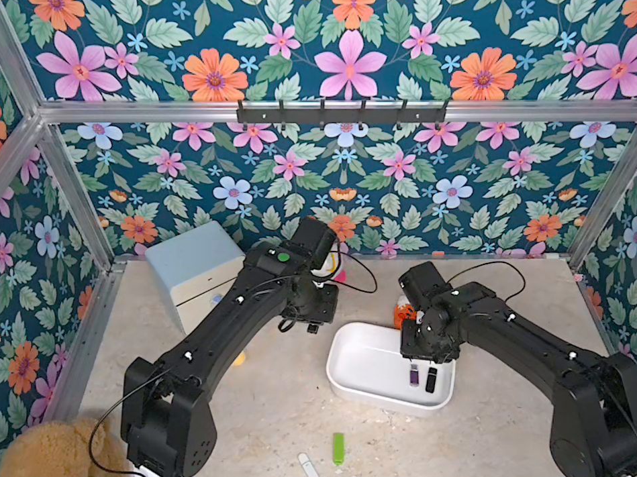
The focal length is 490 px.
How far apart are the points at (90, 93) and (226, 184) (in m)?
0.31
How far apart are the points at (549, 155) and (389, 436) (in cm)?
68.0
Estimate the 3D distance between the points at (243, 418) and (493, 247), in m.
0.76
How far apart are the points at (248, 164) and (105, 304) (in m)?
0.48
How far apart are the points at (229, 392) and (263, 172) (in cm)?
48.1
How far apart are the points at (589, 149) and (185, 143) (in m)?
0.85
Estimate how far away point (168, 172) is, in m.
1.08
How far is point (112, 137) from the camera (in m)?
1.01
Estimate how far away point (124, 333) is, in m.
1.10
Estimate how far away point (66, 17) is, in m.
0.83
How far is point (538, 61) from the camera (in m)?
0.89
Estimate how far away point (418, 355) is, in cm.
85.3
